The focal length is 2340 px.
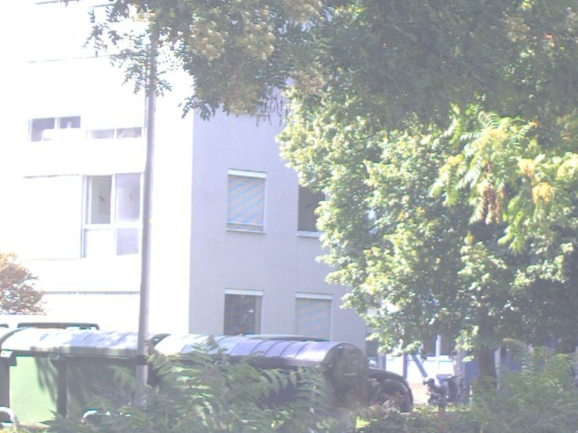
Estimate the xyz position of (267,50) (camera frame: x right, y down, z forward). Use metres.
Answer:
(-0.10, -0.79, 11.25)

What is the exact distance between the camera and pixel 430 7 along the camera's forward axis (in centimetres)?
1393

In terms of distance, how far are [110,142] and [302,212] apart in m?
5.39

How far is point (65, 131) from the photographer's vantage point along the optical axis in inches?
2463

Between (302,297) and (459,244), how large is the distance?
58.5 ft

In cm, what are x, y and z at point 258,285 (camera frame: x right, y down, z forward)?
(-79, 177, 6035)

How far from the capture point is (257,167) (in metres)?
60.4

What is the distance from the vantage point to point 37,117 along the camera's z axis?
63.2m

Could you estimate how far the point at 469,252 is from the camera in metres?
43.7

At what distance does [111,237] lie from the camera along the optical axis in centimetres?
6126

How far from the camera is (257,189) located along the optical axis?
2380 inches

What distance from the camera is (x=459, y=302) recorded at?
144 ft

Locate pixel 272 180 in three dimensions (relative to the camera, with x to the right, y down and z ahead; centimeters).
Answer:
(-42, -95, 6095)

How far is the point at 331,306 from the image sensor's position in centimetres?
6235
